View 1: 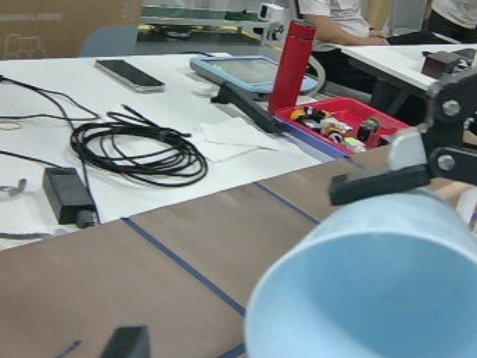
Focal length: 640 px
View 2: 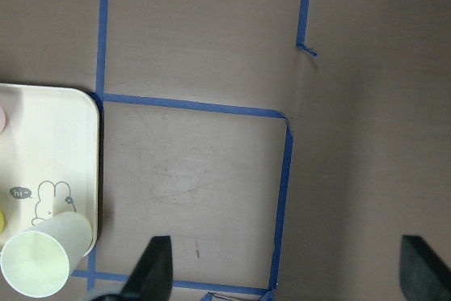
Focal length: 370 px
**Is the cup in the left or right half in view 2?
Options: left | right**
left

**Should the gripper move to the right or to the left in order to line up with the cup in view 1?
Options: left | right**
right

